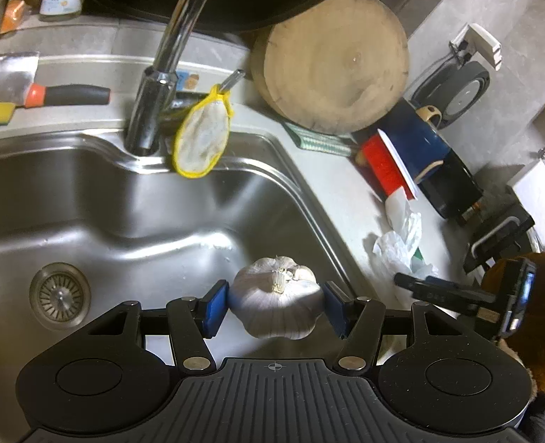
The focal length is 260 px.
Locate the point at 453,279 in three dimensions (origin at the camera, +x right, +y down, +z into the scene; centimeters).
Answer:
(45.2, 14.4, 53.5)

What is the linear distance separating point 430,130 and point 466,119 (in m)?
0.564

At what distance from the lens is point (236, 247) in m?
0.502

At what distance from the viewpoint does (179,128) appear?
0.292 meters

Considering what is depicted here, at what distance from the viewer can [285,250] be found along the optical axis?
444 millimetres

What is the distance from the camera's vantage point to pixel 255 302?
118 millimetres

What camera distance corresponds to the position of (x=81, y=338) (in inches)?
2.36

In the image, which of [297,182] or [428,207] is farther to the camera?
[428,207]

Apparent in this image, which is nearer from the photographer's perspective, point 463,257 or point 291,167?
point 291,167

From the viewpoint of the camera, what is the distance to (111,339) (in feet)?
0.208

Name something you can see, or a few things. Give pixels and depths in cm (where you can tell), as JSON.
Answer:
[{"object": "drain", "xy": [60, 295], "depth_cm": 30.3}, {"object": "steel sink", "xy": [97, 188], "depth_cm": 30.8}, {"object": "yellow-rimmed mesh strainer", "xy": [202, 138]}, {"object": "faucet", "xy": [156, 89], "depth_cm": 24.3}, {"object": "cleaver", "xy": [12, 78]}, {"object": "white garlic bulb", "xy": [276, 300], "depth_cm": 11.8}]

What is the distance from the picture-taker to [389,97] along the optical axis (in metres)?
0.546

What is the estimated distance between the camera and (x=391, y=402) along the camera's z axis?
0.044 m

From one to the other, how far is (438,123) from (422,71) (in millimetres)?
178

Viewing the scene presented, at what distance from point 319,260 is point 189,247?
0.232 metres

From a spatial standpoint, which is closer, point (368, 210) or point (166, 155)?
point (166, 155)

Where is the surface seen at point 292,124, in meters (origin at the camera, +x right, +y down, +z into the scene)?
(0.040, -0.191, 0.498)

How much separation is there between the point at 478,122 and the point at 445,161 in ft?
1.278
